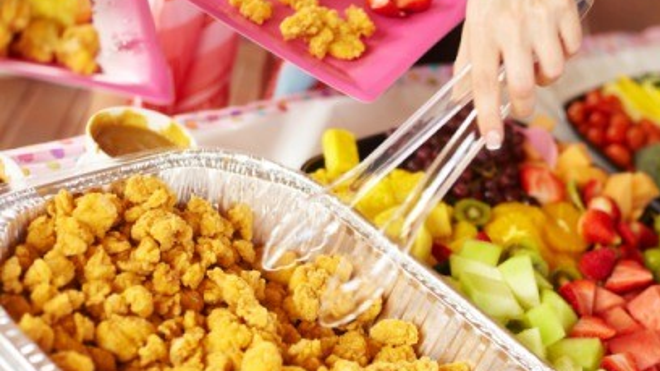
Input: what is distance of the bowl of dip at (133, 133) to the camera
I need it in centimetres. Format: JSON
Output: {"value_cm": 120.8}
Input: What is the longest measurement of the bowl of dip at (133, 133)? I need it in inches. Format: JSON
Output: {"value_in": 3.7}
